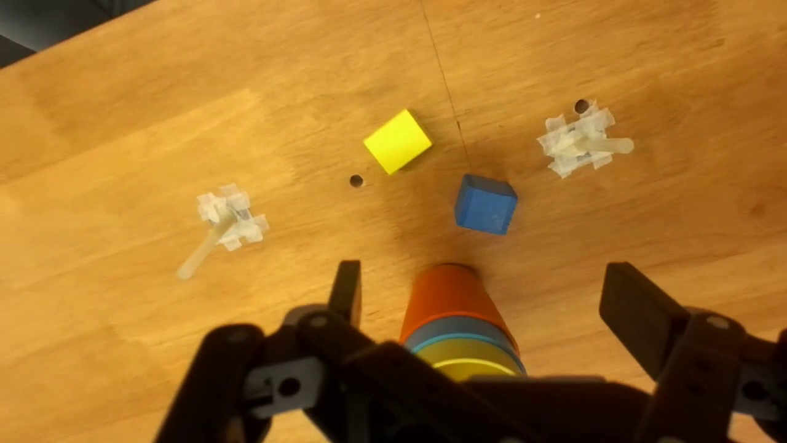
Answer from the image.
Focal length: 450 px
Check whether the width of the blue block at (x=486, y=205) is under 50 mm.
(1) No (2) Yes
=> (2) Yes
Distance from camera: which is greater, the yellow cup at (x=473, y=360) or the orange cup at (x=452, y=298)?
(1) the orange cup (2) the yellow cup
=> (1) the orange cup
Give me the range from the camera to the blue block at (x=486, y=205).
(1) 149 mm (2) 297 mm
=> (2) 297 mm
Say the depth of the yellow block at (x=397, y=141).
(1) 285 mm (2) 167 mm (3) 97 mm
=> (1) 285 mm
